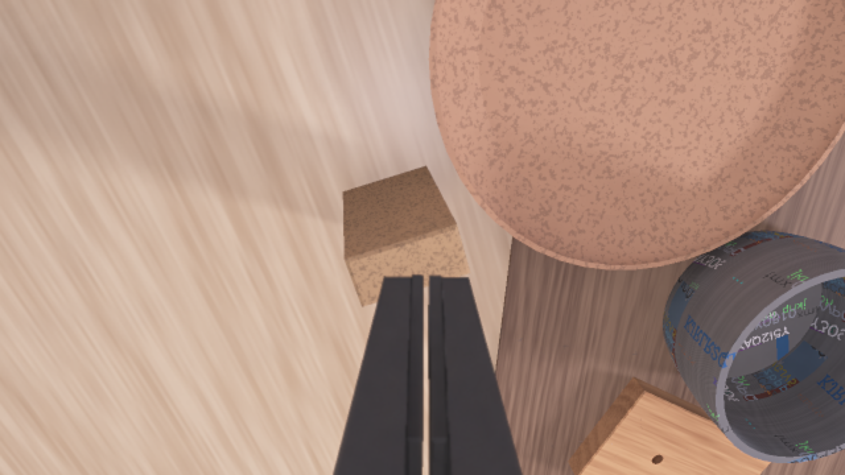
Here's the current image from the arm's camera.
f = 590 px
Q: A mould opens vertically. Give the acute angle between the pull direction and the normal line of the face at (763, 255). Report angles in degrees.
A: 84°
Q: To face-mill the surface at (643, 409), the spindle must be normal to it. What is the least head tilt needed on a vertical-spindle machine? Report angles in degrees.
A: 0°
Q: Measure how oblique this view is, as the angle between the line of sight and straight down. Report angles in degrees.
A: 23°
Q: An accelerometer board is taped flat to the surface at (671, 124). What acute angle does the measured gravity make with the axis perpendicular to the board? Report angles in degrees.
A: 0°
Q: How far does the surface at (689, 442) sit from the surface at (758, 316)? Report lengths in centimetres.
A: 8 centimeters
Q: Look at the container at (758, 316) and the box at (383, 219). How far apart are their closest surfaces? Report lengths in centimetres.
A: 9 centimeters
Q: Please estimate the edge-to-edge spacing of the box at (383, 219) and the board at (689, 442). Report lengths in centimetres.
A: 10 centimeters
